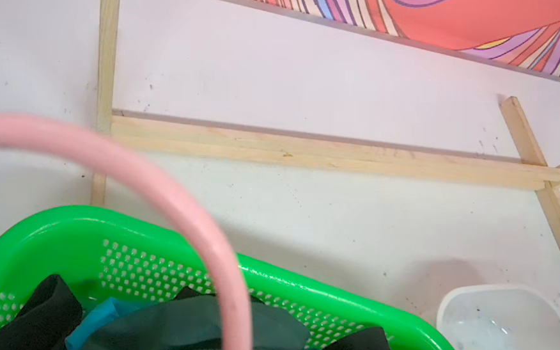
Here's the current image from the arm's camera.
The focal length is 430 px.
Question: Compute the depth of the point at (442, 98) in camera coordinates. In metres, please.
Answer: 0.672m

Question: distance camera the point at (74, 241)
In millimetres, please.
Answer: 300mm

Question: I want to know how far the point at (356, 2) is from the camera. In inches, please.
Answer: 26.4in

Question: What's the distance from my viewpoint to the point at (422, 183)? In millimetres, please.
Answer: 573mm

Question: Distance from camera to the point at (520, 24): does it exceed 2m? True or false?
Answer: False

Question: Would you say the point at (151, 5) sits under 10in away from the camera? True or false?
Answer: False

